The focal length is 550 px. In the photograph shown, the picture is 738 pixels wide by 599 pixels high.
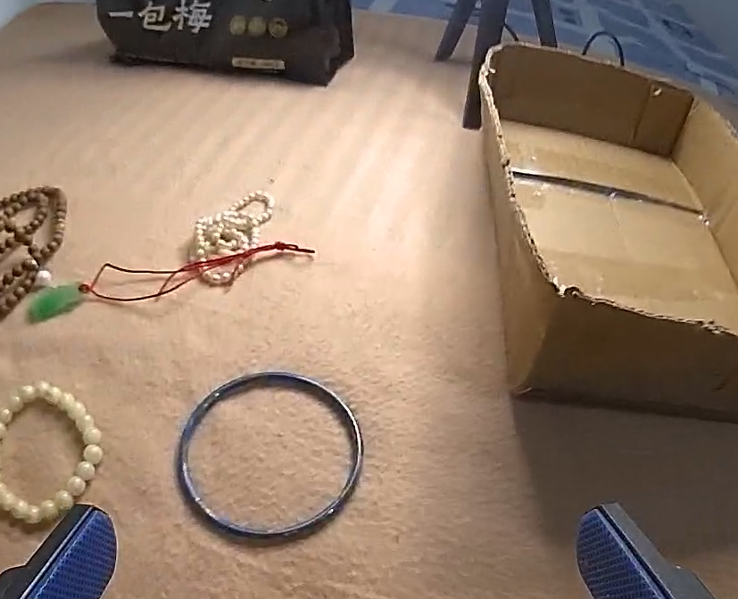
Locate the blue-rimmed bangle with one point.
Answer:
[269,456]

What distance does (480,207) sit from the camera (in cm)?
31.5

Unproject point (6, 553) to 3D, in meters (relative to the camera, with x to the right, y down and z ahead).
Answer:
(-0.139, 0.094, 0.160)

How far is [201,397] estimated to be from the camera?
0.215m

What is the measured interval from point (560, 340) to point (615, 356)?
0.024 metres

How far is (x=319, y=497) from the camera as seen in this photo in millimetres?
190

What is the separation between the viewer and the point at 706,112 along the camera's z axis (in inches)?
13.09

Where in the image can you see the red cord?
[180,278]

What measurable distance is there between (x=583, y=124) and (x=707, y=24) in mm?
1448

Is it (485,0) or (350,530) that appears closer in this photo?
(350,530)

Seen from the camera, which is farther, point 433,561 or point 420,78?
point 420,78

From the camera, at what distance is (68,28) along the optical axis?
54.2 centimetres

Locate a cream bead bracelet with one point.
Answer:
(44, 452)

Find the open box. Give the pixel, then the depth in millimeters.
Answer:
[653,229], 309 millimeters

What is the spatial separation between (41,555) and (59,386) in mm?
158

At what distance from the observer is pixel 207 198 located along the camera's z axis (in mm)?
308

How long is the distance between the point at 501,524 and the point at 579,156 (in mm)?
269

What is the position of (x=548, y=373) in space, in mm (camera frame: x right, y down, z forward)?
(70, 28, 204)

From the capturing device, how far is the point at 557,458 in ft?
0.674

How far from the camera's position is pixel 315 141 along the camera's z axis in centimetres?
35.7
